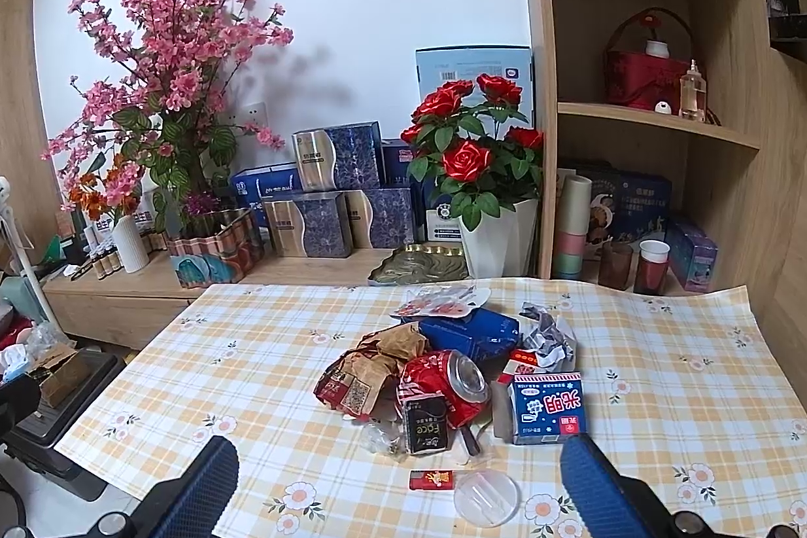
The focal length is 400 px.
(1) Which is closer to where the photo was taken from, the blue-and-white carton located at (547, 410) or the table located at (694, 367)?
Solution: The blue-and-white carton is closer.
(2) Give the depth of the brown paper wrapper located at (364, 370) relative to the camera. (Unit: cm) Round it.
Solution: About 48 cm from the camera.
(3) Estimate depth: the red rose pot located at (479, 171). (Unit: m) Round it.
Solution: Looks like 0.60 m.
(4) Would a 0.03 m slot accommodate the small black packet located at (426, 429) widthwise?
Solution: No
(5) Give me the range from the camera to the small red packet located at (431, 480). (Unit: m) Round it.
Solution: I'd estimate 0.42 m.
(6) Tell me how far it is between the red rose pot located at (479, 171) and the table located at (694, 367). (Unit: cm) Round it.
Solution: Somewhere around 47 cm.
